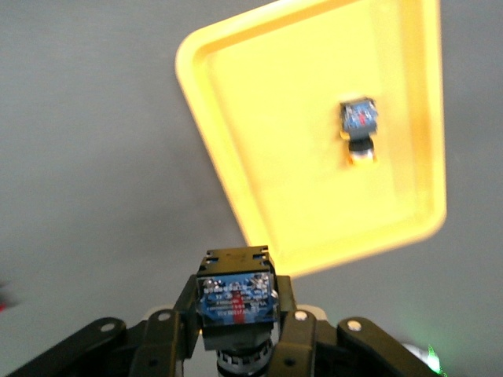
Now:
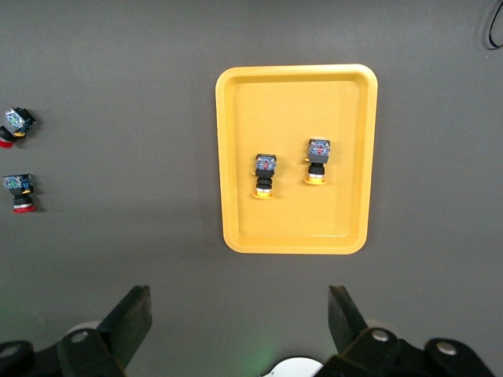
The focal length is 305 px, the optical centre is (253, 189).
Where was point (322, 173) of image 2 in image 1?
[371, 148]
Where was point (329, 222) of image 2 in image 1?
[389, 203]
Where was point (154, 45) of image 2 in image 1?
[52, 32]
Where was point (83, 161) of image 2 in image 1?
[33, 233]
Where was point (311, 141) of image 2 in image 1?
[346, 108]
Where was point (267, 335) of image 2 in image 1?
hidden
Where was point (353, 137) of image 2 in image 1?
[402, 79]
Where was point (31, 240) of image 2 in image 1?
[17, 340]
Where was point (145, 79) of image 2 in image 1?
[65, 93]
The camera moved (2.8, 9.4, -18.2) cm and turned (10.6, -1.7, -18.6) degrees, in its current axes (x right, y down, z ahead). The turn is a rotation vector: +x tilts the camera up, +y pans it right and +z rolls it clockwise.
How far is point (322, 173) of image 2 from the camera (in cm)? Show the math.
Same point in image 1: (371, 148)
Lens distortion: small
With the camera's turn undone = (371, 148) rotated by (-10.6, 1.7, 18.6) degrees = (380, 245)
Shift in y = 245 - 173 = 72 px
Pixels from centre = 245 - 189 = 56 px
Depth = (focal length · move down - pixels from centre · move ahead) / shift = (305 · 9.4 - 56 · (-18.2)) / 72 = (2867 - (-1019.2)) / 72 = 3886.2 / 72 = 54.0 cm
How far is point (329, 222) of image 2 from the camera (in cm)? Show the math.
Same point in image 1: (389, 203)
Lens distortion: small
With the camera's turn undone = (389, 203) rotated by (-10.6, 1.7, 18.6) degrees = (384, 307)
Shift in y = 307 - 222 = 85 px
Pixels from centre = 307 - 189 = 118 px
Depth = (focal length · move down - pixels from centre · move ahead) / shift = (305 · 9.4 - 118 · (-18.2)) / 85 = (2867 - (-2147.6)) / 85 = 5014.6 / 85 = 59.0 cm
